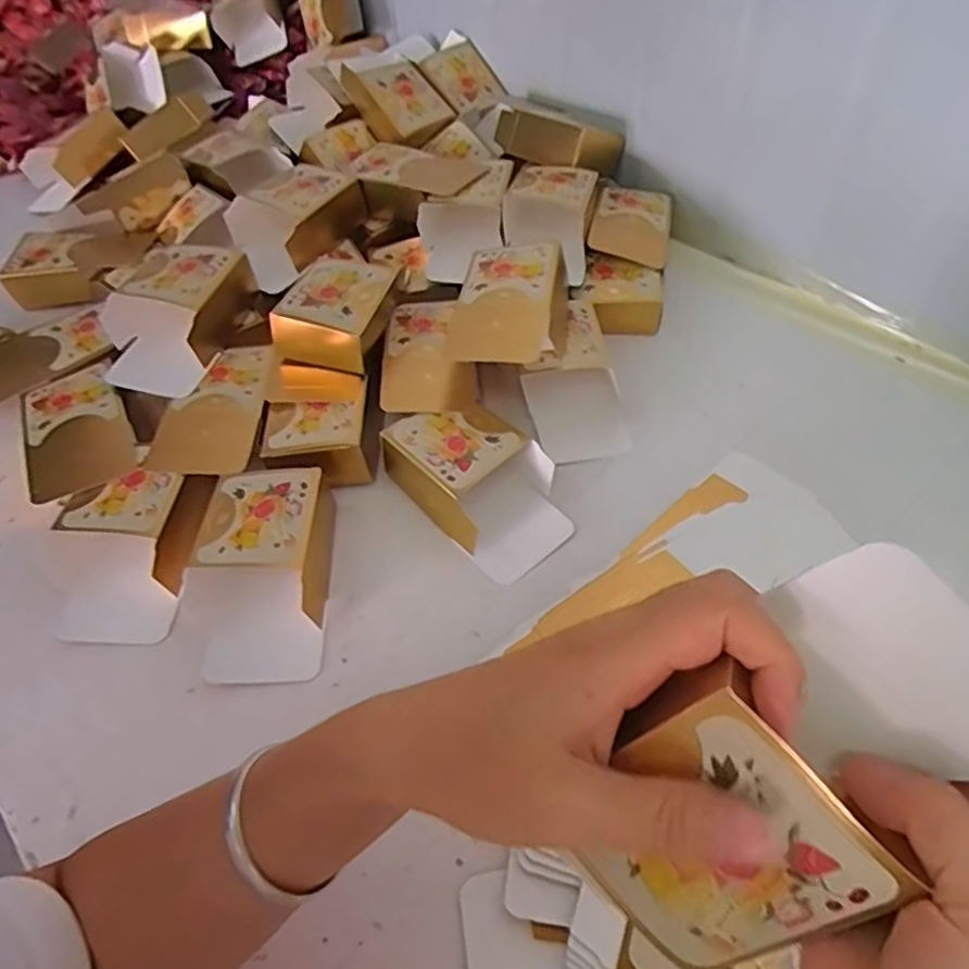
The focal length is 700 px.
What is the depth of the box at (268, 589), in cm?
45.0
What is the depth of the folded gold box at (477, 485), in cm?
48.7
